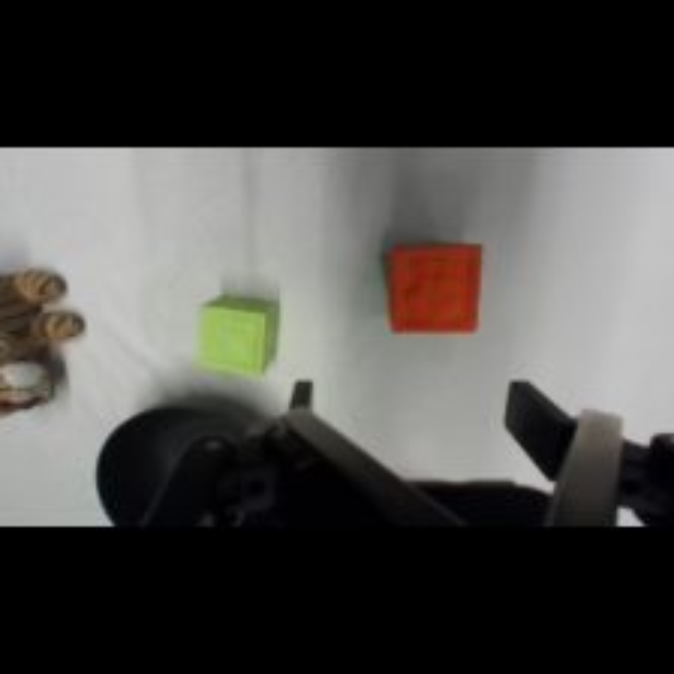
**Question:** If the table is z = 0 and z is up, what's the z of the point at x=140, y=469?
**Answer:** It's 0.025 metres up.

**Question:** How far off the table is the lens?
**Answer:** The camera is at 0.337 metres.

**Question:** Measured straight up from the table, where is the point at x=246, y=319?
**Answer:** Its height is 0.047 metres.

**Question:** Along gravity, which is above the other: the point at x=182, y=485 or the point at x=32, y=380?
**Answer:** The point at x=182, y=485 is higher.

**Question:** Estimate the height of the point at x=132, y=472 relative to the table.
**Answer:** It's 0.032 metres up.

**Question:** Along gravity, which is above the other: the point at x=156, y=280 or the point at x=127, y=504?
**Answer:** The point at x=127, y=504 is higher.

